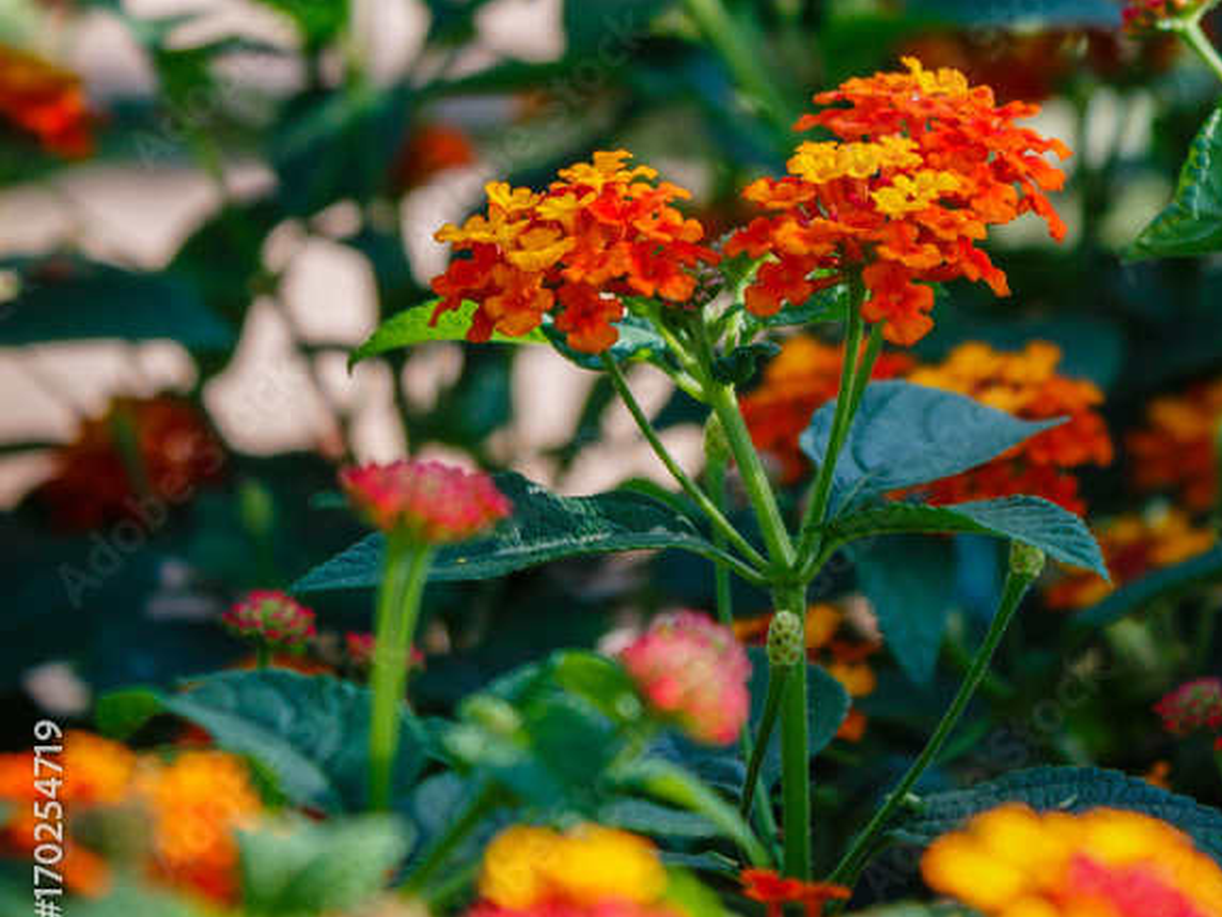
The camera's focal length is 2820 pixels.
- What is the distance between the camera and the green leaf at <528, 539> in meters? Answer in JSON.
- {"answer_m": 0.32}
- Find the distance between the green stem at <938, 732> and the camera. Answer in meters. Answer in JSON.
- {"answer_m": 0.31}
- From the image, estimate how long the green stem at <938, 732> really is. Answer in meters. Answer in JSON.
- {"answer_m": 0.04}
